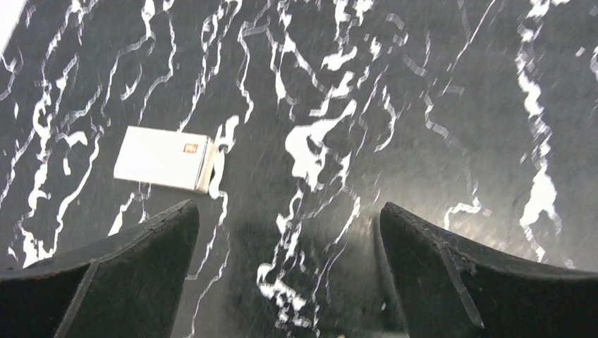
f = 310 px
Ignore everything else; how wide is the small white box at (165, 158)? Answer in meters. 0.032 m
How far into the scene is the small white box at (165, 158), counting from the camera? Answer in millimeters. 179 mm
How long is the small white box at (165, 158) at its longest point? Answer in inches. 2.3 in
